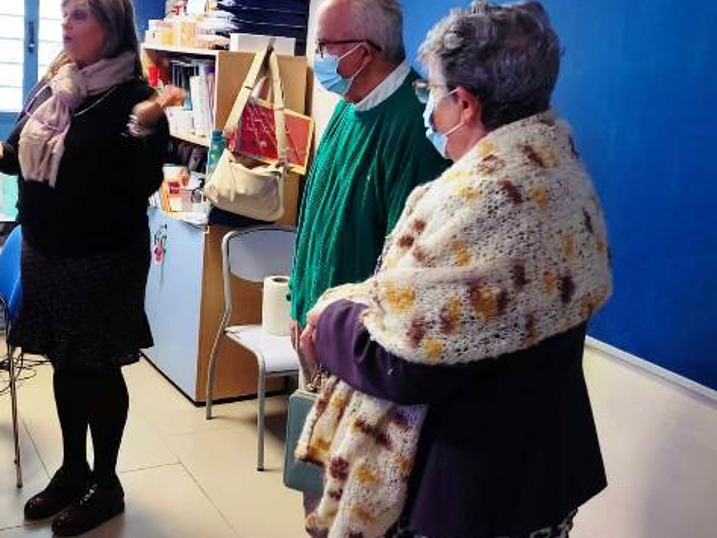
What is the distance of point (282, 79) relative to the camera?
3426 mm

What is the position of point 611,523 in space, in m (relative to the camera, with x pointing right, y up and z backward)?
(0.62, -0.63, -2.24)

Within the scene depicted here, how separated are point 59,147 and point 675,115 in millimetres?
1534

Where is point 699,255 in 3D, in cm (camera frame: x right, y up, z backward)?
(75, 3, -196)

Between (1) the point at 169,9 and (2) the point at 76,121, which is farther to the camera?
(1) the point at 169,9

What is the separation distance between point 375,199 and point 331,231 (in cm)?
13

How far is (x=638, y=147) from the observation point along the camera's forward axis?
2.07 meters

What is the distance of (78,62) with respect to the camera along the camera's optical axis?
229cm

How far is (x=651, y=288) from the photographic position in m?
2.07

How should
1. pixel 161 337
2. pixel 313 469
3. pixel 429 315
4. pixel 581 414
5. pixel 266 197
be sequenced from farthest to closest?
1. pixel 161 337
2. pixel 266 197
3. pixel 313 469
4. pixel 581 414
5. pixel 429 315

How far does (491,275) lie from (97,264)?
147 cm

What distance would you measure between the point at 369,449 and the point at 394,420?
6cm

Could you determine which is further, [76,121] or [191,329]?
[191,329]

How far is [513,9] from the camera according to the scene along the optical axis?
49.4 inches

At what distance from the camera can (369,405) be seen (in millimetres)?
1298

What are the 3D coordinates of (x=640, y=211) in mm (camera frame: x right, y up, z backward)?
(663, 139, -2076)

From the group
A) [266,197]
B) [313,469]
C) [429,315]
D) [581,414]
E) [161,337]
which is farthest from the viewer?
[161,337]

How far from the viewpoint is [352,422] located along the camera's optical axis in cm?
132

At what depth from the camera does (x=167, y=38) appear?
152 inches

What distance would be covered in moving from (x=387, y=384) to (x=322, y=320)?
165 mm

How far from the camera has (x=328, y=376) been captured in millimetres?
1430

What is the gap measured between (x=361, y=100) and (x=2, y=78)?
2.89 meters

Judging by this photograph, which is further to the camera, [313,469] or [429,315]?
[313,469]
